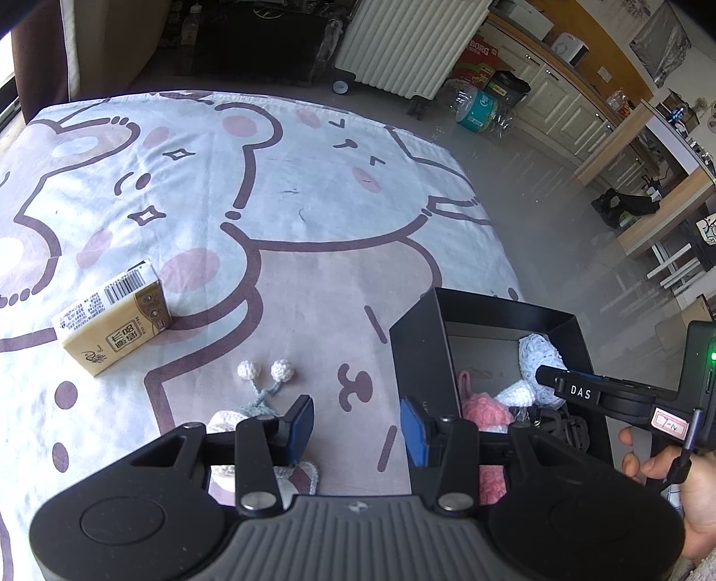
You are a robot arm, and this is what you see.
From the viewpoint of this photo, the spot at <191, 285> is 23.0 cm away.
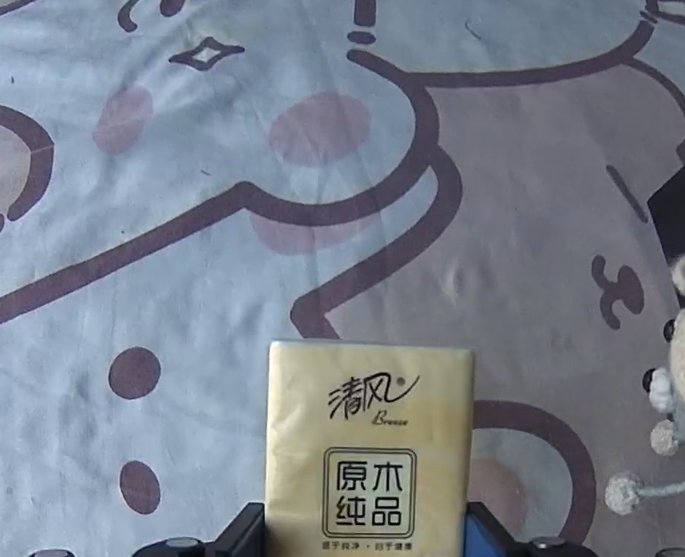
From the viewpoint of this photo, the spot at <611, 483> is 21.9 cm away.
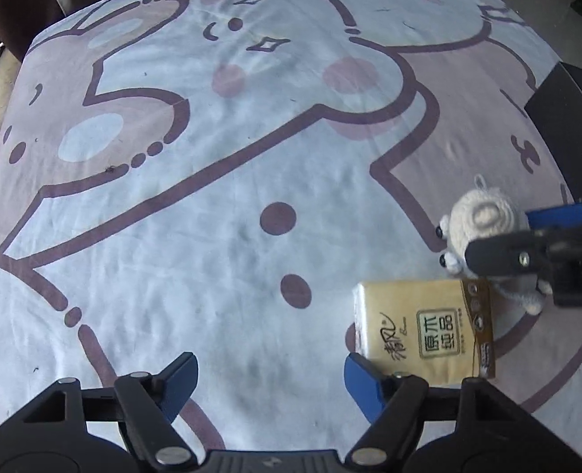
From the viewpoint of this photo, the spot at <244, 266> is 18.1 cm away.
